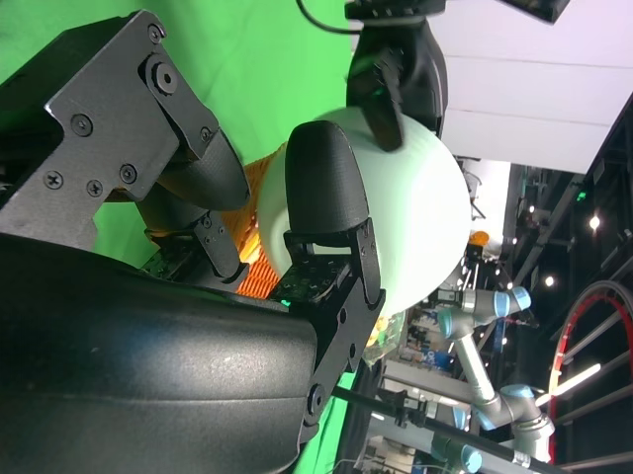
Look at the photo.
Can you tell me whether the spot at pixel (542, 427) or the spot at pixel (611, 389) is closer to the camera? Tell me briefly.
It looks like the spot at pixel (542, 427) is nearer.
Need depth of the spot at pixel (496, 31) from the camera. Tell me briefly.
The depth is 7.1 ft.
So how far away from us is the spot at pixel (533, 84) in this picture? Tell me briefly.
7.6 ft, roughly.
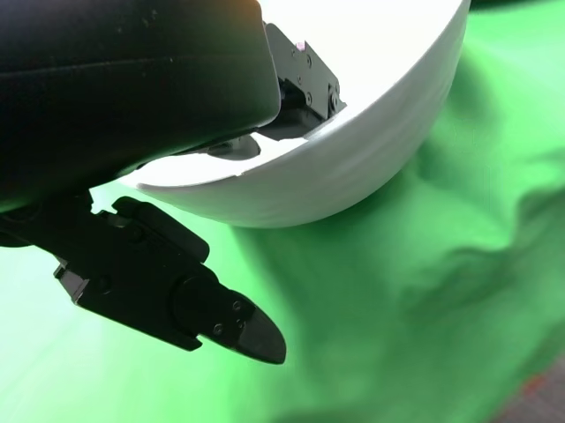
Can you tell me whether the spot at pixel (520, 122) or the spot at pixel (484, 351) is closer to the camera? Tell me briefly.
It looks like the spot at pixel (484, 351) is nearer.
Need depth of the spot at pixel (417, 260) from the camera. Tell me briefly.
The depth is 0.6 ft.
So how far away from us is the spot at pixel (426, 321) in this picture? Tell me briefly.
0.5 ft, roughly.
